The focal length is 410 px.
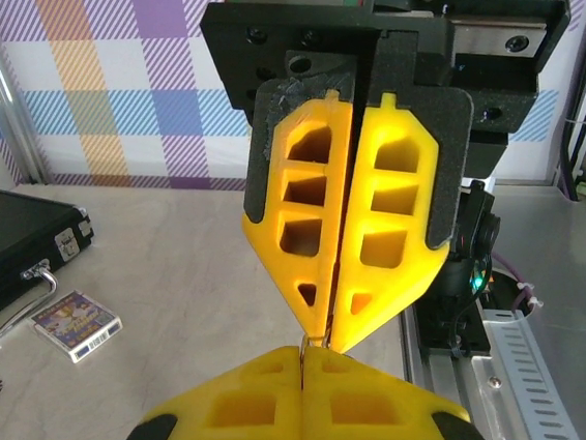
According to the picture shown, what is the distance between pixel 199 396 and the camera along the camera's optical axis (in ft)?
0.230

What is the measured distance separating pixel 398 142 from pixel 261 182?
0.036 meters

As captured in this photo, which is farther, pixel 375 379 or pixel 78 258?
pixel 78 258

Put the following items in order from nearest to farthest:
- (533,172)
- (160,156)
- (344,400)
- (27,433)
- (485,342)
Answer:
(344,400)
(27,433)
(485,342)
(533,172)
(160,156)

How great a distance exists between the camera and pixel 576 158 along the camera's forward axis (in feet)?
2.174

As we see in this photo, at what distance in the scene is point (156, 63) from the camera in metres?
0.724

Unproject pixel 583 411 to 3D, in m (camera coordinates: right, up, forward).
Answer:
(0.257, -0.169, 0.354)

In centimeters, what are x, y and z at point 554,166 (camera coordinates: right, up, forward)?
(45.4, 9.3, 69.3)

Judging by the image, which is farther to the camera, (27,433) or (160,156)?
(160,156)

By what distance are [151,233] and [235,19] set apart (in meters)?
0.561

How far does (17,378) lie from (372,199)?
18.03 inches

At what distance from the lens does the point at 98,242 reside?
61.3cm

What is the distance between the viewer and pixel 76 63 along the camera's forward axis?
74.3 centimetres

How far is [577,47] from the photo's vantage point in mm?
607

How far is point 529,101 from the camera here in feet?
0.399

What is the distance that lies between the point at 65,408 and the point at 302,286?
15.06 inches

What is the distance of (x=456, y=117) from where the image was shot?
98 millimetres

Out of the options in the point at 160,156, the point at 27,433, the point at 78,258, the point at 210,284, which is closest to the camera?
the point at 27,433

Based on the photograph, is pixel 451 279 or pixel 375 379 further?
pixel 451 279

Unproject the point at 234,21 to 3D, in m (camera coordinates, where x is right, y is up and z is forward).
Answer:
(-0.016, 0.056, 0.113)

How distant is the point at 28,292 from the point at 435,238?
56.4 centimetres

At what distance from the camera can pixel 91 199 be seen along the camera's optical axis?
0.735m

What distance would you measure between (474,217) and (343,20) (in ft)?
1.032
